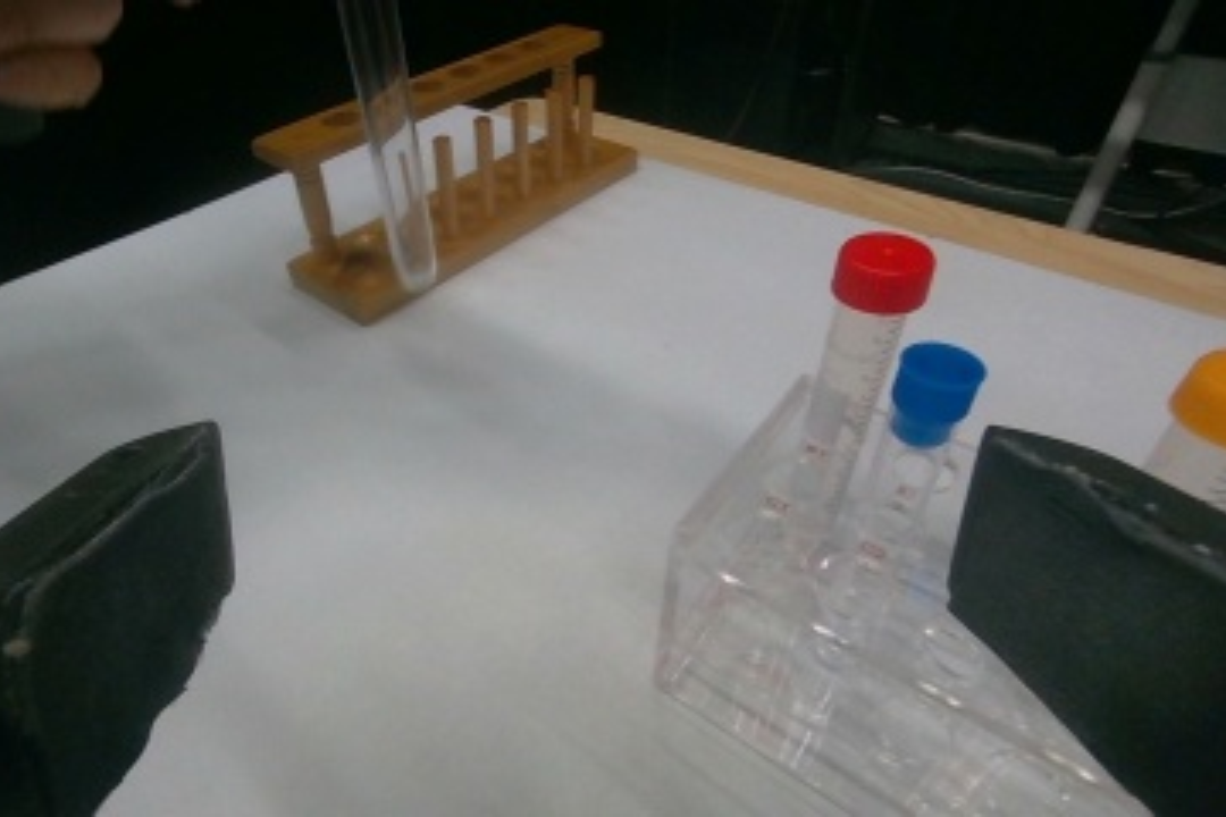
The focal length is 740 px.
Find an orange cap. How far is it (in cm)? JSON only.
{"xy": [1207, 399], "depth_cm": 14.1}
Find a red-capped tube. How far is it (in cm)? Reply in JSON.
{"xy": [887, 277], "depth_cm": 16.5}
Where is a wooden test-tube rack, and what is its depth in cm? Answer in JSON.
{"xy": [485, 219], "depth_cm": 43.2}
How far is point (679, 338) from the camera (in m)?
0.362
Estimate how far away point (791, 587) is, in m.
0.172
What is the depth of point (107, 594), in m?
0.063
